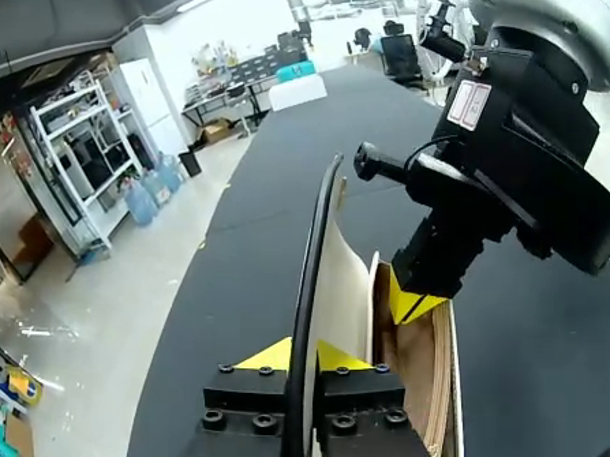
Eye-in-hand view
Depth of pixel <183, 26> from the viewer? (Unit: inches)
170.9 inches from the camera.
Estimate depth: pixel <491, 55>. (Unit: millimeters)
Depth: 99 millimeters.
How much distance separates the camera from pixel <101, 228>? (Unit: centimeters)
Roughly 300.7 centimeters.
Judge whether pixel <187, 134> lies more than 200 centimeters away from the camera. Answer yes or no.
yes
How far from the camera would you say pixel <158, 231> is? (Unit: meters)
Around 2.826 meters.
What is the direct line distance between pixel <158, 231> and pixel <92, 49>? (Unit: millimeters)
About 4055 millimeters, straight-line.
